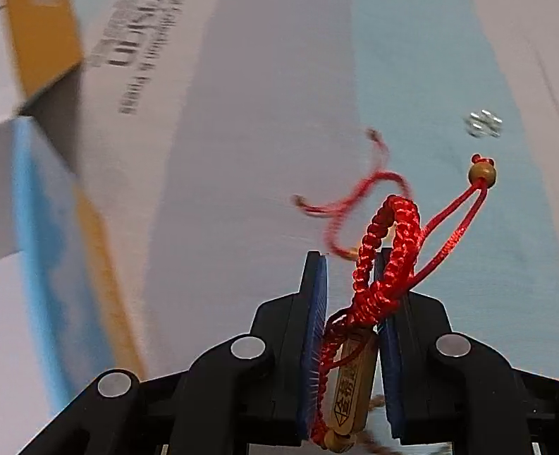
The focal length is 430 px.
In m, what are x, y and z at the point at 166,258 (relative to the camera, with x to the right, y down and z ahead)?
(-0.078, 0.022, 0.291)

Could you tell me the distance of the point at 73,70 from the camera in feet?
1.263

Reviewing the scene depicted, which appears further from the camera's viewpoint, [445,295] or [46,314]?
[445,295]

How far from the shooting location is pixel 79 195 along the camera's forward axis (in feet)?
0.874

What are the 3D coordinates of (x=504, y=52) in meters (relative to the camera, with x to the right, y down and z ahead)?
(0.226, -0.174, 0.371)

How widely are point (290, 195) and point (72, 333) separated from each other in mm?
180

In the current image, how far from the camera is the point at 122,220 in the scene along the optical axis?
305mm

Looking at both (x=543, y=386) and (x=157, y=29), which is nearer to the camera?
(x=543, y=386)

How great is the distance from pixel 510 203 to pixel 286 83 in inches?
8.31

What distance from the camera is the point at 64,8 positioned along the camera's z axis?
324 mm

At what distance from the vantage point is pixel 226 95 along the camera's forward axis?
0.356 meters

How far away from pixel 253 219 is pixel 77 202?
0.120 m

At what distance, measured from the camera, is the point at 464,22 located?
39.5 centimetres

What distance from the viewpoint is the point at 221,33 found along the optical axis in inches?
15.64

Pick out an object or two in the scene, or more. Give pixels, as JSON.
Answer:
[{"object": "red braided cord bracelet", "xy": [386, 257]}]

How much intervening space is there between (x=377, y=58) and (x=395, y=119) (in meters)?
0.078

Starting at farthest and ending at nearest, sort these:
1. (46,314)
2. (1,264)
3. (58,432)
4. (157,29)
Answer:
(157,29) > (1,264) > (46,314) > (58,432)

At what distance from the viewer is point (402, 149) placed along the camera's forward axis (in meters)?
0.320
